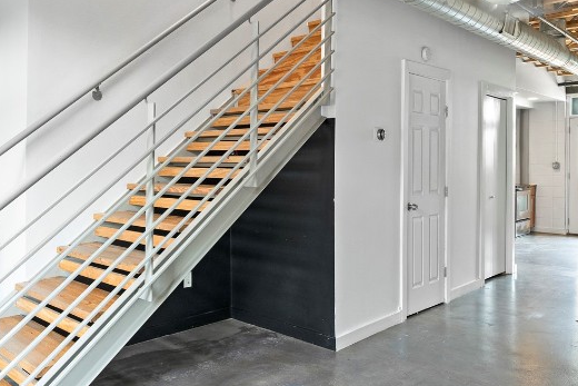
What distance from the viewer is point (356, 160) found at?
4.48 m

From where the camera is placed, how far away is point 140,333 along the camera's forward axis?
431 cm

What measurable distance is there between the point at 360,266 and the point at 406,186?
933 mm

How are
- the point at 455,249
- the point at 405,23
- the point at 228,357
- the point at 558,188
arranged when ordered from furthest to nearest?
1. the point at 558,188
2. the point at 455,249
3. the point at 405,23
4. the point at 228,357

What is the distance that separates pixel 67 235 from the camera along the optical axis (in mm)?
3852

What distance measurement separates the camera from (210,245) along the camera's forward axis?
11.0 ft

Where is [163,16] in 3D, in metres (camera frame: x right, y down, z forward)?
(-1.00, -1.40, 4.30)

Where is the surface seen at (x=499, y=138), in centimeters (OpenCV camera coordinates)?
(257, -70, 720)

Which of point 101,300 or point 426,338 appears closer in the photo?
point 101,300

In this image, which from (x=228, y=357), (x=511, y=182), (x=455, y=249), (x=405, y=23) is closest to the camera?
(x=228, y=357)

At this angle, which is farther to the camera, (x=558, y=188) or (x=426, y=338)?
(x=558, y=188)

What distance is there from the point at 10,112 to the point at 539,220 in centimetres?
1076

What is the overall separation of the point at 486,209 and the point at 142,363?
437 centimetres

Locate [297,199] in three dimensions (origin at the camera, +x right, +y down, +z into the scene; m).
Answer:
(0.05, 0.04, 4.48)

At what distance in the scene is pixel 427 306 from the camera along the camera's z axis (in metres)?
5.56

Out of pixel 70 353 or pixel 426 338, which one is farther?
pixel 426 338

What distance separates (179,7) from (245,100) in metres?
0.95

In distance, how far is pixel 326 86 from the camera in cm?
424

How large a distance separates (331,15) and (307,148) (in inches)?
40.6

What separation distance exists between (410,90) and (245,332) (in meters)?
2.57

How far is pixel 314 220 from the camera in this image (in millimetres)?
4389

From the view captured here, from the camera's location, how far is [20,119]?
11.9ft

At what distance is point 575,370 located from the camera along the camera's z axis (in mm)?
4099
